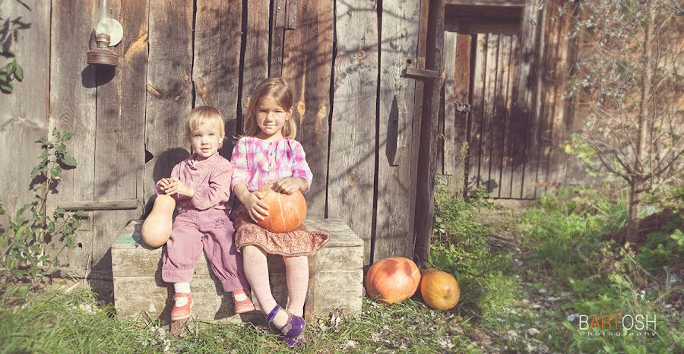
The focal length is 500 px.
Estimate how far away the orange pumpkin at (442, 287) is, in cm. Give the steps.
Edges: (440, 270), (440, 310)
True size ≈ 29.4 cm
Apparent size = 310 - 270 = 40 px
Distance = focal length × true size / apparent size = 500 × 29.4 / 40 = 367.5 cm
